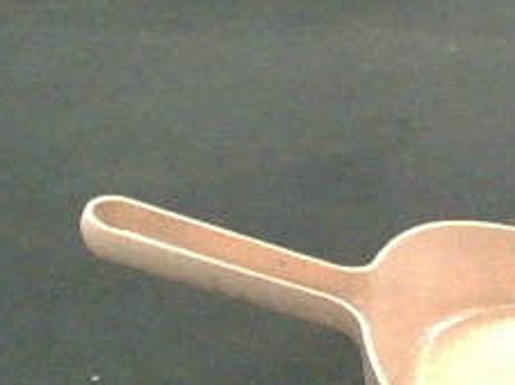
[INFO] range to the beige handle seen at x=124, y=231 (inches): 14.7
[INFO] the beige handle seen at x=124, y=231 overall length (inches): 4.7
